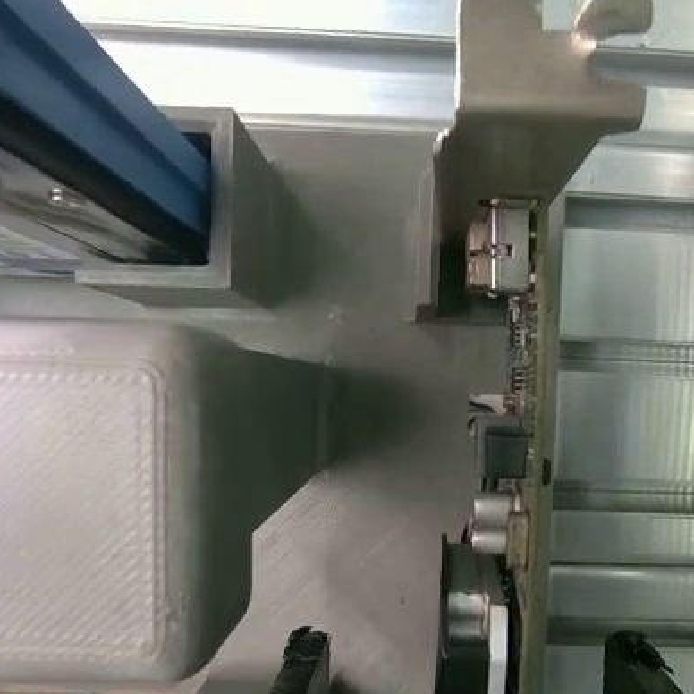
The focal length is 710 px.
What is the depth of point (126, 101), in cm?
11.0
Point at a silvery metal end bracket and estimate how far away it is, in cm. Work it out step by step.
Pixel: (535, 106)
Endpoints: (455, 119), (641, 119)
Span in pixels = 641 - 455 = 186 px
Actual span ≈ 1.9 cm
Distance from the camera = focal length × actual span / span in pixels = 710 × 1.9 / 186 = 7.3 cm
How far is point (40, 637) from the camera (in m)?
0.052
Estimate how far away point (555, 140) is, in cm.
7.8
